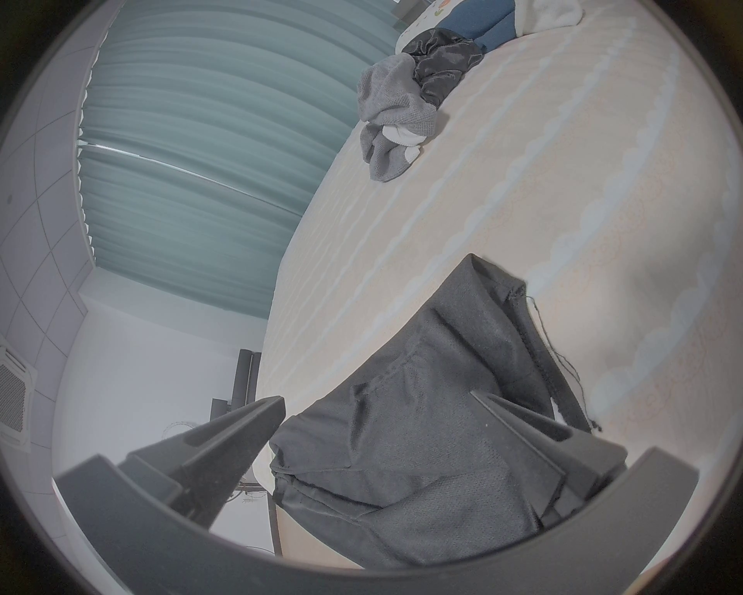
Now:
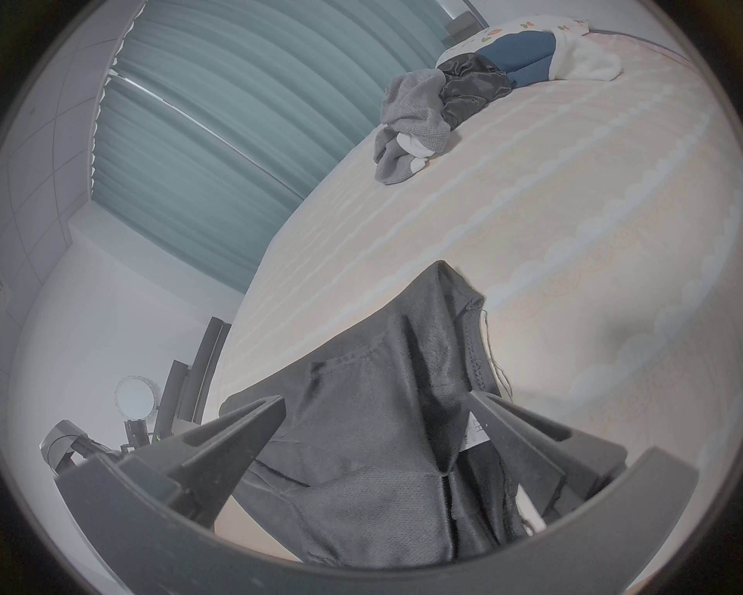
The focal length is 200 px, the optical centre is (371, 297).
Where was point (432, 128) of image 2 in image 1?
[417, 112]
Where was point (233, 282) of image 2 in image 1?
[254, 310]
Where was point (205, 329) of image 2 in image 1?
[236, 362]
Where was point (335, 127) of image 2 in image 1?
[314, 138]
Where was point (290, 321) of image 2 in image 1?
[320, 342]
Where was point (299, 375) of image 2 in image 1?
[343, 400]
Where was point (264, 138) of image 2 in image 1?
[249, 166]
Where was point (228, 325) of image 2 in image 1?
[258, 354]
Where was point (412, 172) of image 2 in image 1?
[409, 163]
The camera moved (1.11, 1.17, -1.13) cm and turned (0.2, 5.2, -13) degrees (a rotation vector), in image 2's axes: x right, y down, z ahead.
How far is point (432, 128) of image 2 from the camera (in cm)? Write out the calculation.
Same point in image 1: (417, 112)
Lens distortion: too large to triangulate
Depth ~ 22.8 cm
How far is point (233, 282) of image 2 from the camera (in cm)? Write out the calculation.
Same point in image 1: (254, 310)
Lens distortion: too large to triangulate
Depth ~ 224.8 cm
